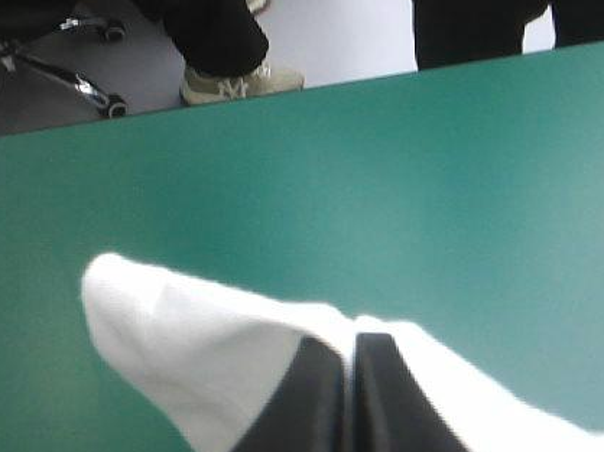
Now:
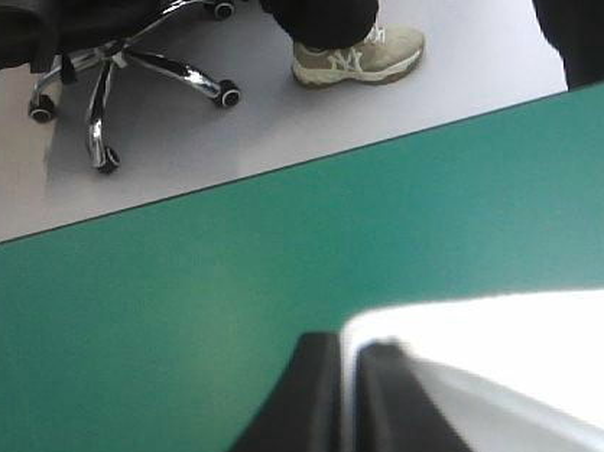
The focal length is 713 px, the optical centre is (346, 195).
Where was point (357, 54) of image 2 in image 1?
[244, 84]
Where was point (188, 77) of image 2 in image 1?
[79, 86]
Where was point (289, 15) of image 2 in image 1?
[190, 41]
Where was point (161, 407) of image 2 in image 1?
[170, 240]
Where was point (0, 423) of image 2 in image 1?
[35, 251]
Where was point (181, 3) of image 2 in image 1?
[75, 23]
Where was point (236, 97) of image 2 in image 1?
[122, 110]
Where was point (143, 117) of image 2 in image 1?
[25, 122]
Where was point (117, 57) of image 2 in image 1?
[7, 60]
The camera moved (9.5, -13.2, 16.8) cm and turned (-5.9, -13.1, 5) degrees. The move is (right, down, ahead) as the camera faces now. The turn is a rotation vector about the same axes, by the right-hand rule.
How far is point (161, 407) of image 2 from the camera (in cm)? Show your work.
Same point in image 1: (170, 240)
Lens distortion: small
With the camera's turn undone = (170, 240) rotated by (5.9, 13.1, -5) degrees = (338, 174)
Shift in y = 174 − 407 = -233 px
Pixels from centre = 174 − 195 = -21 px
Depth = (focal length × move down − pixels from centre × move ahead) / shift = (713 × (-13.2) − (-21) × 16.8) / (-233) = (-9411.6 − (-352.8)) / (-233) = -9058.8 / (-233) = 38.9 cm
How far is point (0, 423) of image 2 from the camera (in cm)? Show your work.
Same point in image 1: (35, 251)
Lens distortion: small
With the camera's turn undone = (35, 251) rotated by (5.9, 13.1, -5) degrees = (217, 194)
Shift in y = 194 − 423 = -229 px
Pixels from centre = 194 − 195 = -1 px
Depth = (focal length × move down − pixels from centre × move ahead) / shift = (713 × (-13.2) − (-1) × 16.8) / (-229) = (-9411.6 − (-16.8)) / (-229) = -9394.8 / (-229) = 41.0 cm
